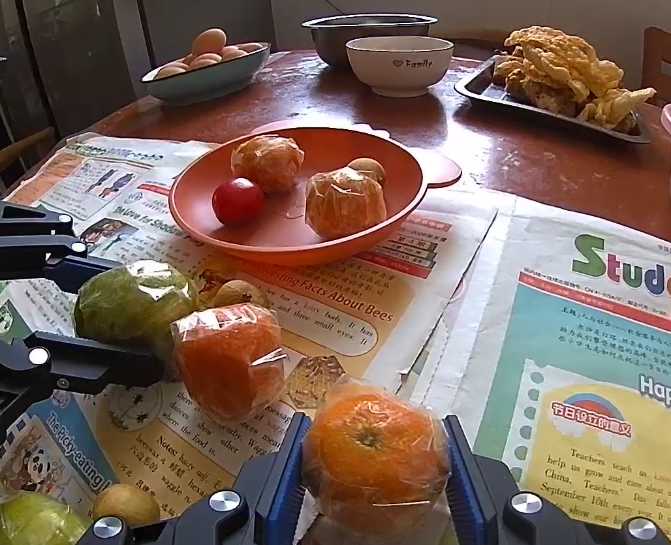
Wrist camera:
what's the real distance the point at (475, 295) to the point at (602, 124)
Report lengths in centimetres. 27.8 cm.
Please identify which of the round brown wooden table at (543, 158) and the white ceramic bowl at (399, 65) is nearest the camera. The round brown wooden table.
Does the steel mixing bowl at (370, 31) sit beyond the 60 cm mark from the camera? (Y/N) N.
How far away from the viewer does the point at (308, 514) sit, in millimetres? 111 mm.
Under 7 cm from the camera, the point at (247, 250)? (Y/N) N.
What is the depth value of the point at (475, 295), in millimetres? 173 mm.
